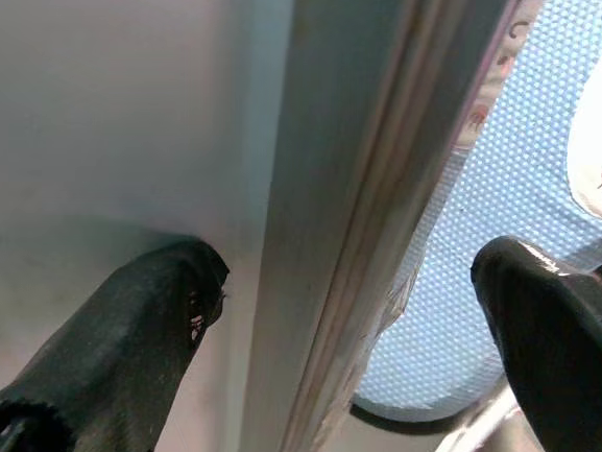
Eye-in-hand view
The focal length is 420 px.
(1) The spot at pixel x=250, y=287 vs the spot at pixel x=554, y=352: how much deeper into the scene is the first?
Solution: 3.4 cm
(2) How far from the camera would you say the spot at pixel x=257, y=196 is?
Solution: 8.8 cm
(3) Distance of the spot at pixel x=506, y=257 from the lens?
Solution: 8.8 cm
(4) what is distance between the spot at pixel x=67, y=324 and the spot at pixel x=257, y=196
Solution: 4.1 cm
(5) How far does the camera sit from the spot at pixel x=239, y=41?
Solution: 6.9 cm
